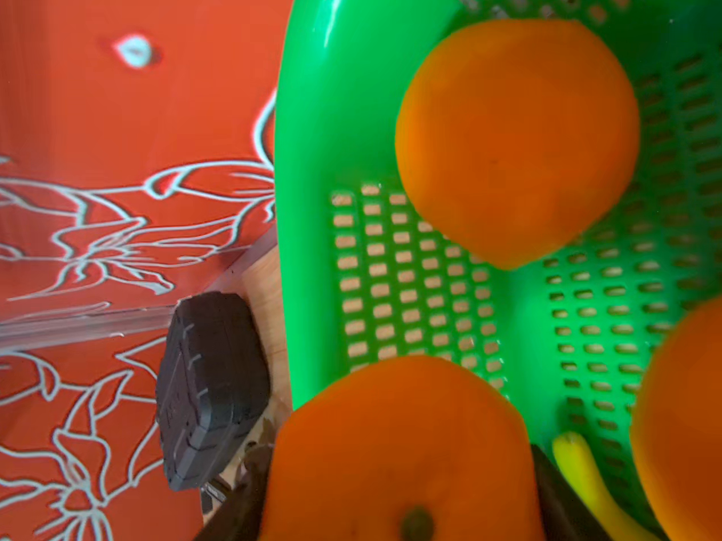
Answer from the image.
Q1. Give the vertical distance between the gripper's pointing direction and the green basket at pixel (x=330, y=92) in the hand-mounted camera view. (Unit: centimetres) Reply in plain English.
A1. Relative to where the jaws point in the wrist view, the green basket at pixel (x=330, y=92) is 7.4 centimeters up.

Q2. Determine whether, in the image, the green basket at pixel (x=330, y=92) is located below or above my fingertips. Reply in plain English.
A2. The green basket at pixel (x=330, y=92) appears above the fingertips in the image.

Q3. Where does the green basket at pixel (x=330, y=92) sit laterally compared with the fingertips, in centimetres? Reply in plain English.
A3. The horizontal offset in the image from the tool tip to the green basket at pixel (x=330, y=92) is 2.7 centimeters to the left.

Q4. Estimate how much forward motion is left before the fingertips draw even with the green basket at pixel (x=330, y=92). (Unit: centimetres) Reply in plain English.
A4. Looking down the gripper's axis, the fingertips are behind the green basket at pixel (x=330, y=92) by 8.0 centimeters.

